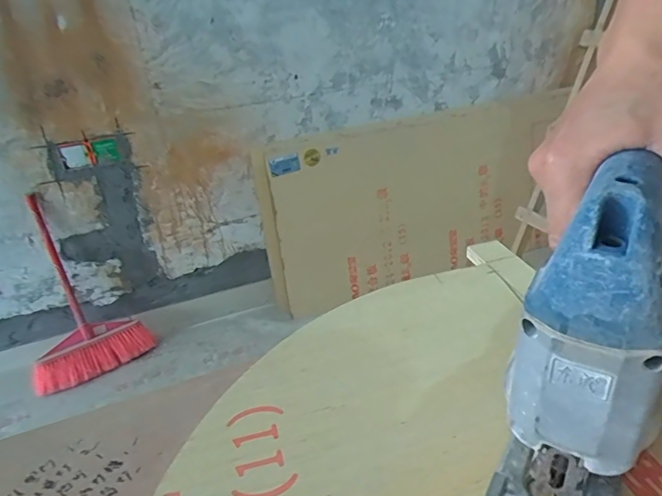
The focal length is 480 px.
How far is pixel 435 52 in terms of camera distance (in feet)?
5.607

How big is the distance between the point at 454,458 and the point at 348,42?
1.504 m

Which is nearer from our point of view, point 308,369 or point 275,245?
point 308,369

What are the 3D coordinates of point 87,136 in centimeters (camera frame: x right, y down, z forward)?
(-66.2, -30.3, 131.4)

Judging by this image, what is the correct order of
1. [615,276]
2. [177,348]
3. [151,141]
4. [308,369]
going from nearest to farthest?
[615,276], [308,369], [151,141], [177,348]

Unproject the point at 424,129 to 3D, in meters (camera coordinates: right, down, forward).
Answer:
(0.344, -0.434, 1.772)

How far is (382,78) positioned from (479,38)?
405 millimetres

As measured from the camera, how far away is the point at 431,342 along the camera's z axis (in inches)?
17.18

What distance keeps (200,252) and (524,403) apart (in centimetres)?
147.5

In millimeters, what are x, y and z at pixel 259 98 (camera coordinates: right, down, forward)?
(-225, -471, 1523)

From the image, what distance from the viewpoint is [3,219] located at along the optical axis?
1.321 metres

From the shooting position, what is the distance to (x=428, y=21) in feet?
5.436

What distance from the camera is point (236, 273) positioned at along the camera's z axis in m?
1.719

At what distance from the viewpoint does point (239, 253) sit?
1707 mm

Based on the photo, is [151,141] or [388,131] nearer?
[151,141]

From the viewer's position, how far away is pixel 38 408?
1.392 meters

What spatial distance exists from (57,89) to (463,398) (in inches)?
49.11

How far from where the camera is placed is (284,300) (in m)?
1.664

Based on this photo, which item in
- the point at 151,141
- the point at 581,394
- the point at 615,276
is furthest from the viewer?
the point at 151,141

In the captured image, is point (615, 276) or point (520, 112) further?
point (520, 112)

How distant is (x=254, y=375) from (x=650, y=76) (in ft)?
1.124

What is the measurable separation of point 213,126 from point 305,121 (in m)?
0.303

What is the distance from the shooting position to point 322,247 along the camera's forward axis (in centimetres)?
168.6
